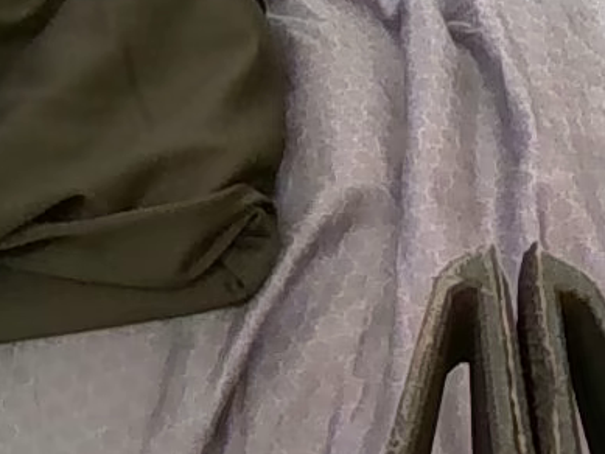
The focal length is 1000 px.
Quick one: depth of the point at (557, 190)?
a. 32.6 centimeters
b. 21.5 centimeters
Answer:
a
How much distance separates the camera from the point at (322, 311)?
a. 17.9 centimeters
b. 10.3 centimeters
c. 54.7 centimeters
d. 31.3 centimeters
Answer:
d
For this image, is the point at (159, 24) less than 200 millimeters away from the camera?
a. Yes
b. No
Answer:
b
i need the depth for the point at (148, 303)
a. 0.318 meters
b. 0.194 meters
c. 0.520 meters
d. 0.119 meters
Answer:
a
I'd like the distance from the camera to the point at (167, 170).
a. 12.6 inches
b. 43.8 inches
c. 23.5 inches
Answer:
a
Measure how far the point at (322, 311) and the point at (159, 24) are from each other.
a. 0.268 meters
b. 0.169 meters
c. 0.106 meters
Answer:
c
